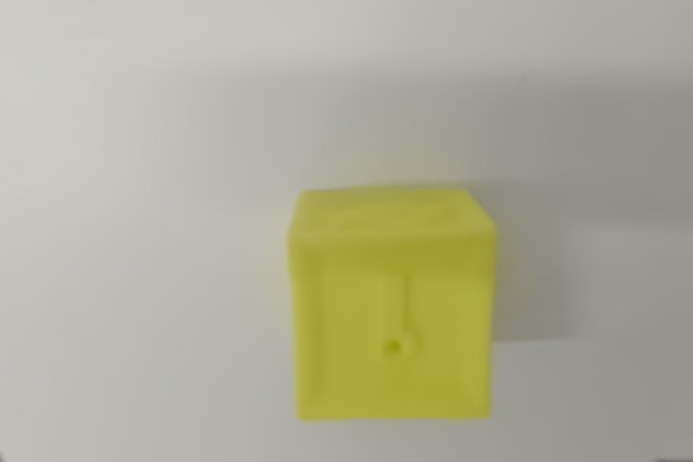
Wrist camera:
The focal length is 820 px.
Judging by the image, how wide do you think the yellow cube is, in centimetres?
The real width of the yellow cube is roughly 5.3 cm.
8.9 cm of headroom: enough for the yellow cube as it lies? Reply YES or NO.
YES
